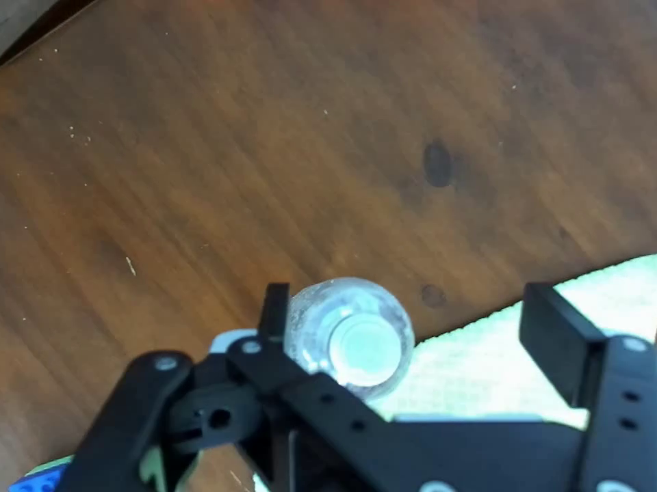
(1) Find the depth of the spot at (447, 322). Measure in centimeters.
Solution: 42.6 centimetres.
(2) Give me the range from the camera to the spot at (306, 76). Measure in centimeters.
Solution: 42.7 centimetres.
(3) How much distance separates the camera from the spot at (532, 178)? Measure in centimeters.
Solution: 44.7 centimetres.
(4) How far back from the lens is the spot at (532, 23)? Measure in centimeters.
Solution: 45.8 centimetres.
